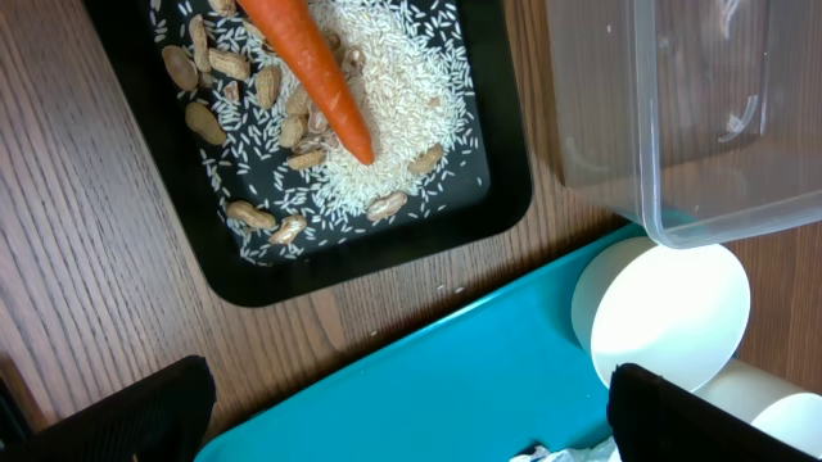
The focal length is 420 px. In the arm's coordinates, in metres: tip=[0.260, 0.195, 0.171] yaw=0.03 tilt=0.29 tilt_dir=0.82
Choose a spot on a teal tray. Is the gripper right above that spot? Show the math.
Teal tray: pixel (483, 386)
Going straight down, the gripper lands at: (353, 216)
Gap right in the image ≈ 0.094 m
Gap up in the image ≈ -0.136 m
Image right, in the arm's axes = (cos(yaw), sin(yaw)) = (cos(0.03), sin(0.03)) = (1.000, 0.030)
Image up, in the arm's axes = (-sin(yaw), cos(yaw)) = (-0.030, 1.000)
Move = gap right × image right + gap up × image up = 0.094 × (1.000, 0.030) + (-0.136) × (-0.030, 1.000) = (0.098, -0.133) m
Target = tip + move = (0.260, 0.195) + (0.098, -0.133) = (0.358, 0.062) m
Length of the move = √(0.098² + (-0.133)²) = 0.165 m
Lined up (within 0.02 m)? 0.165 ≥ 0.02, so no
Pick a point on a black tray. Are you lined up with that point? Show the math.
Black tray: pixel (252, 286)
Going straight down, the gripper lands at: (353, 216)
Gap right in the image ≈ -0.060 m
Gap up in the image ≈ -0.037 m
Image right, in the arm's axes = (cos(yaw), sin(yaw)) = (cos(0.03), sin(0.03)) = (1.000, 0.030)
Image up, in the arm's axes = (-sin(yaw), cos(yaw)) = (-0.030, 1.000)
Move = gap right × image right + gap up × image up = -0.060 × (1.000, 0.030) + (-0.037) × (-0.030, 1.000) = (-0.059, -0.039) m
Target = tip + move = (0.260, 0.195) + (-0.059, -0.039) = (0.201, 0.156) m
Length of the move = √((-0.059)² + (-0.039)²) = 0.071 m
Lined up (within 0.02 m)? 0.071 ≥ 0.02, so no
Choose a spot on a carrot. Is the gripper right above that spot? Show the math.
Carrot: pixel (303, 62)
Going straight down, the gripper lands at: (353, 216)
Gap right in the image ≈ -0.024 m
Gap up in the image ≈ 0.085 m
Image right, in the arm's axes = (cos(yaw), sin(yaw)) = (cos(0.03), sin(0.03)) = (1.000, 0.030)
Image up, in the arm's axes = (-sin(yaw), cos(yaw)) = (-0.030, 1.000)
Move = gap right × image right + gap up × image up = -0.024 × (1.000, 0.030) + 0.085 × (-0.030, 1.000) = (-0.027, 0.084) m
Target = tip + move = (0.260, 0.195) + (-0.027, 0.084) = (0.233, 0.279) m
Length of the move = √((-0.027)² + 0.084²) = 0.088 m
Lined up (within 0.02 m)? 0.088 ≥ 0.02, so no
